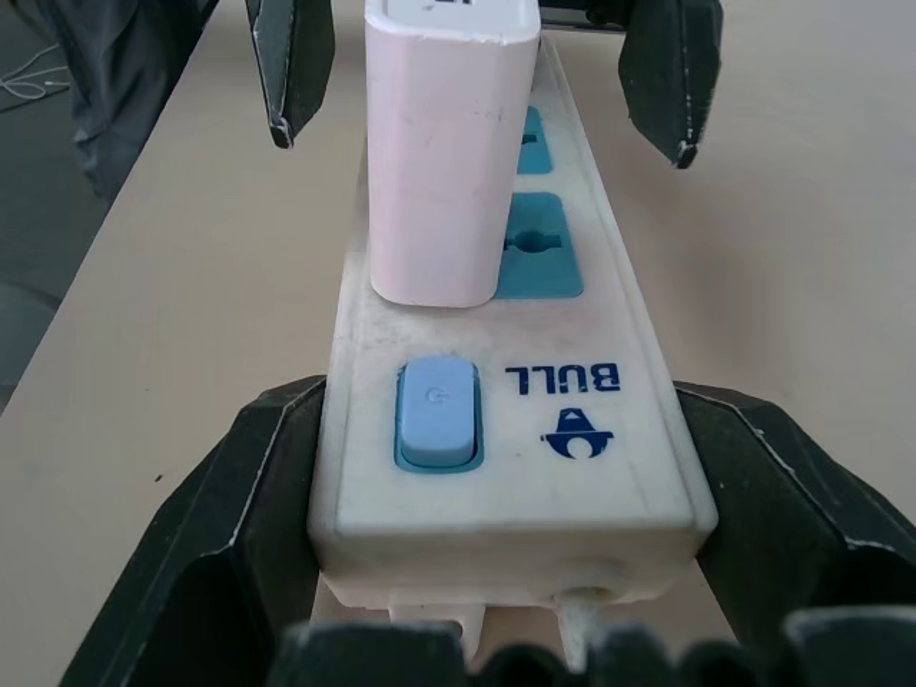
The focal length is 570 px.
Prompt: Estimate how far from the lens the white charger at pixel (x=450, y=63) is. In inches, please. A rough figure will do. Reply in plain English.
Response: Relative to the camera, the white charger at pixel (x=450, y=63) sits at a depth of 3 in.

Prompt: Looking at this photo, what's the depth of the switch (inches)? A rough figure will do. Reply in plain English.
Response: The photo places the switch at a depth of 3 in.

